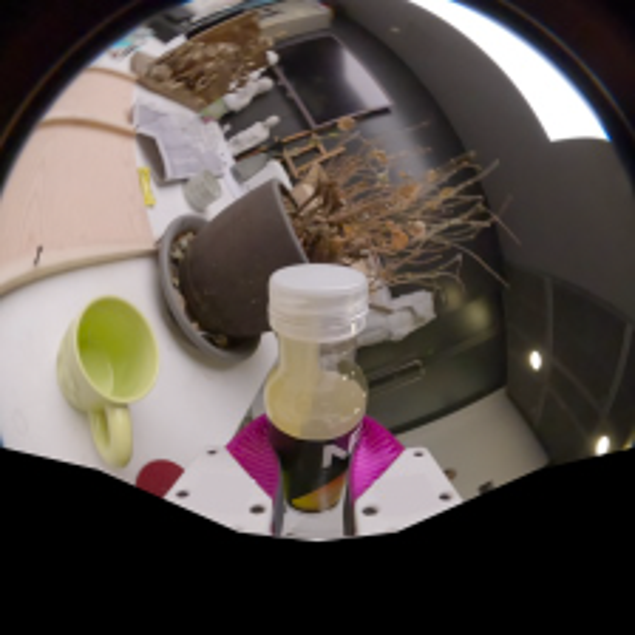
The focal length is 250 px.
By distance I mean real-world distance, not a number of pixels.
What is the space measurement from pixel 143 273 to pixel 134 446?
8.78 inches

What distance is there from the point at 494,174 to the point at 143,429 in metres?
2.847

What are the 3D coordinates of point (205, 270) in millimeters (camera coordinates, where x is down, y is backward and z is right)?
(-61, -302, -151)

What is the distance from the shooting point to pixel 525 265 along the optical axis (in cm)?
181.2

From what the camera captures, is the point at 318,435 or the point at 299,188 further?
the point at 299,188

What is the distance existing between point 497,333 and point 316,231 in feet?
11.187

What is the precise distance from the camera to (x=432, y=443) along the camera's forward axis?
119.84 inches

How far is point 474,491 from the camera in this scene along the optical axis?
2.093m

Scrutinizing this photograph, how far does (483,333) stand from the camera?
106.92 inches

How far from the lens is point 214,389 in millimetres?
337

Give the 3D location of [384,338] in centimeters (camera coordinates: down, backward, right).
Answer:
(20.0, -213.7, 57.5)

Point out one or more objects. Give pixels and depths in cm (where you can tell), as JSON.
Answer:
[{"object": "bottle", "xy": [316, 384], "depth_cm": 8.9}, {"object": "green cup", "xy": [109, 358]}]

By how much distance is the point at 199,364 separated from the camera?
0.329 metres

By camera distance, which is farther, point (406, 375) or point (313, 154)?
point (406, 375)

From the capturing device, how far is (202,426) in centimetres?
28.0

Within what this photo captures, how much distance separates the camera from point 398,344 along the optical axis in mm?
2843

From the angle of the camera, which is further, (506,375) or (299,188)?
(506,375)

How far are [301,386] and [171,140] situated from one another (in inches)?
24.62
